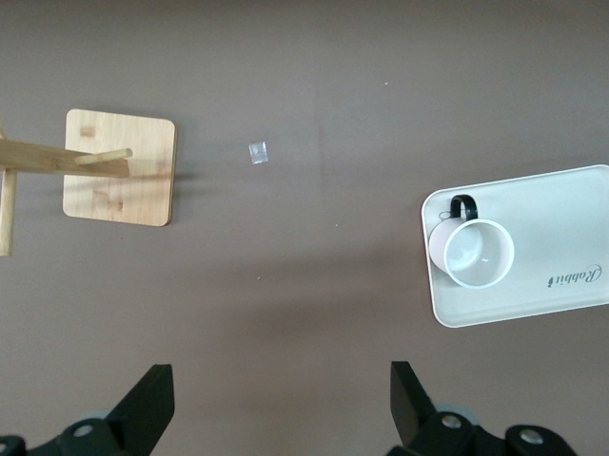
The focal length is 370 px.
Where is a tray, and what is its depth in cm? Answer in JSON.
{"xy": [553, 213], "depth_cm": 56.5}
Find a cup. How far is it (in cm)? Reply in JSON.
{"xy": [472, 249], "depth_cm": 57.1}
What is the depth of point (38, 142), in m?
0.548
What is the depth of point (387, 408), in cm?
59.9
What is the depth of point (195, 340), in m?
0.584
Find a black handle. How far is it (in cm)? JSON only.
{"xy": [466, 199], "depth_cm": 49.9}
